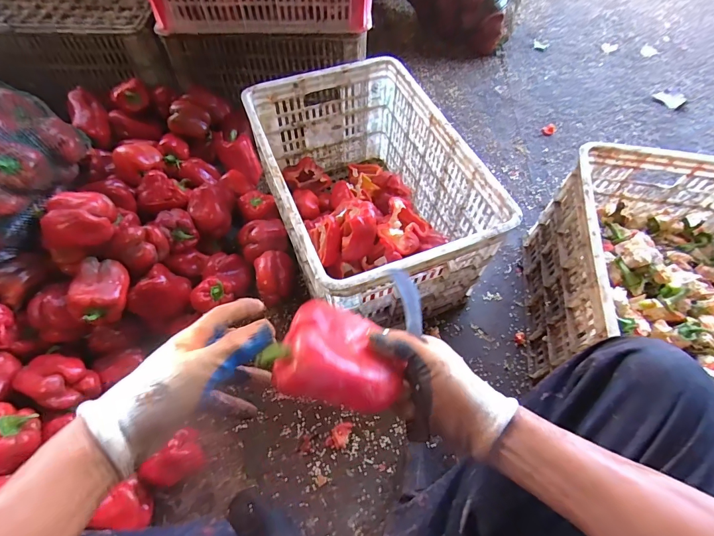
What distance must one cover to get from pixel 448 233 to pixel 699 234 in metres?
0.434

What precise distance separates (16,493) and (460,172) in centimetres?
68.8

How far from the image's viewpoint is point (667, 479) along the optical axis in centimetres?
28.8

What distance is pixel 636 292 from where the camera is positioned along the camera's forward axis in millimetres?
592

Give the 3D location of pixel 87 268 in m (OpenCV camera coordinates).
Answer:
(-0.470, 0.001, 0.647)

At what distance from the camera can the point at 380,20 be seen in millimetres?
1315

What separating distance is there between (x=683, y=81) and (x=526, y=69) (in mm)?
394

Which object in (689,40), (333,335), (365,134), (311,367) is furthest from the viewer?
(689,40)

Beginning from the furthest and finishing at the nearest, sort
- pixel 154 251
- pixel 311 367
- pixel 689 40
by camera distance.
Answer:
pixel 689 40 > pixel 154 251 > pixel 311 367

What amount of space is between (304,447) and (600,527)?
1.603 feet

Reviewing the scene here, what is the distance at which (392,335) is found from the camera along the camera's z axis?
1.205ft

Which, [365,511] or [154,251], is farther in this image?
[154,251]

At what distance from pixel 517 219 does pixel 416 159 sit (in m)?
0.318

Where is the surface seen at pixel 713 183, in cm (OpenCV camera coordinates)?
(58.5, -13.9, 60.7)

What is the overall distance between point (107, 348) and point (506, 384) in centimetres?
78.3

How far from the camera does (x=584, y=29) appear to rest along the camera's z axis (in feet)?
3.860

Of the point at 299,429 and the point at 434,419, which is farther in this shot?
the point at 299,429

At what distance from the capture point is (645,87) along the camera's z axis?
1010mm

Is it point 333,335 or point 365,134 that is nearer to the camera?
point 333,335

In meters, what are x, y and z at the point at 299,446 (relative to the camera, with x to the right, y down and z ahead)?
(-0.103, 0.324, 0.672)

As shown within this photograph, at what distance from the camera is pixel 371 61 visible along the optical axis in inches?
31.27

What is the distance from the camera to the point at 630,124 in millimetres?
955

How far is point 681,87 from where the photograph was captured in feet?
3.188
